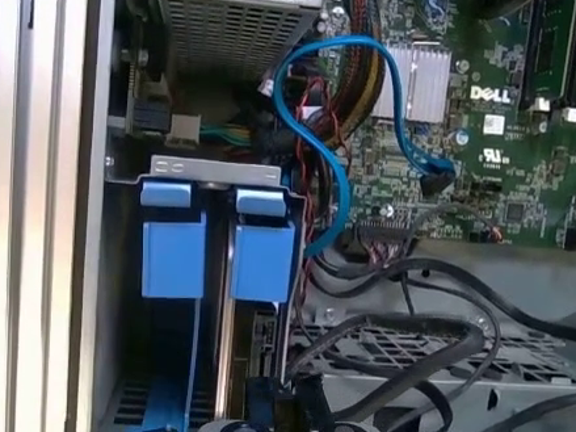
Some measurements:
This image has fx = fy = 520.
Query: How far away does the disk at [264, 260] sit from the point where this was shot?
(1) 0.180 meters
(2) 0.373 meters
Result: 1
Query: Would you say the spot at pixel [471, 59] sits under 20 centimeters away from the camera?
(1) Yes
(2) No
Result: 2
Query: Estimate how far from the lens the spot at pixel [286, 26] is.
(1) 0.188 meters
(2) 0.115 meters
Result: 1
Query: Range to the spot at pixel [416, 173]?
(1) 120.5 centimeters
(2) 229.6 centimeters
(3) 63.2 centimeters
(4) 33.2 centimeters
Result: 4
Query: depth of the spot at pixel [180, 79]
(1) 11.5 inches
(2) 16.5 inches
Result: 1
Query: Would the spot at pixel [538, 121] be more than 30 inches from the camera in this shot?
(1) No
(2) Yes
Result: 1
